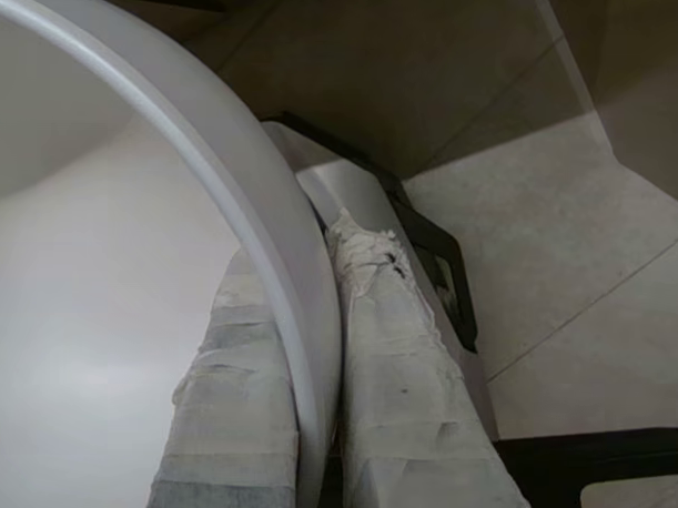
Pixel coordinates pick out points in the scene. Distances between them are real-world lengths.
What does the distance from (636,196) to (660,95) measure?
1.422 feet

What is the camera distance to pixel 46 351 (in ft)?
0.633

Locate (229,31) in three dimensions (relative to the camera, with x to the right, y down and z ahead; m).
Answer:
(-0.169, -0.335, 1.079)

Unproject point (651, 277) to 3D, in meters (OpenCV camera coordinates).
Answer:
(0.449, 0.037, 1.089)

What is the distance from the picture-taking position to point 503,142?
1.063 m

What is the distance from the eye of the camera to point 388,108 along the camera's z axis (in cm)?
107.2

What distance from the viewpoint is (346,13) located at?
3.432 feet

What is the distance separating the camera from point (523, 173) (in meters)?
1.072

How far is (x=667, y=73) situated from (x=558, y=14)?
1.313ft

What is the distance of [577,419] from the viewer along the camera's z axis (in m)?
1.163

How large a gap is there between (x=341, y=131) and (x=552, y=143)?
0.300 m

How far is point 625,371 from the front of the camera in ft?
3.717

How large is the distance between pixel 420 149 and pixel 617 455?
2.683 ft

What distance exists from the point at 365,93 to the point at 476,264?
1.008ft

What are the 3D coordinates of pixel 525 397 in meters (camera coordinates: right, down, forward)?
(0.294, 0.232, 1.170)

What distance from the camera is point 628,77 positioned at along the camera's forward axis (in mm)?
743

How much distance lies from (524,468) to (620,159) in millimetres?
771

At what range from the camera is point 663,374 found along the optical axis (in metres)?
1.125
